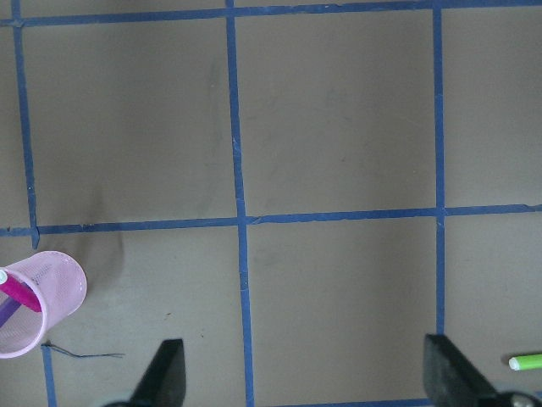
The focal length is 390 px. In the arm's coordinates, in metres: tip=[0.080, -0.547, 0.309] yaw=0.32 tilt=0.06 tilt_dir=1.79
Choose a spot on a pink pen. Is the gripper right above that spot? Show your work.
Pink pen: at (10, 286)
Going straight down, the gripper lands at: (282, 244)
Error right in the image: about -0.261 m
Error up in the image: about -0.022 m
Image right, in the arm's axes = (cos(yaw), sin(yaw)) = (cos(0.32), sin(0.32)) = (0.949, 0.315)
Image up, in the arm's axes = (-sin(yaw), cos(yaw)) = (-0.315, 0.949)
Move = error right * image right + error up * image up = -0.261 * (0.949, 0.315) + (-0.022) * (-0.315, 0.949) = (-0.241, -0.103) m
Target = tip + move = (0.080, -0.547) + (-0.241, -0.103) = (-0.161, -0.650) m
Distance to move = sqrt((-0.241)^2 + (-0.103)^2) = 0.262 m
Lined up (within 0.02 m)? 0.262 >= 0.02, so no
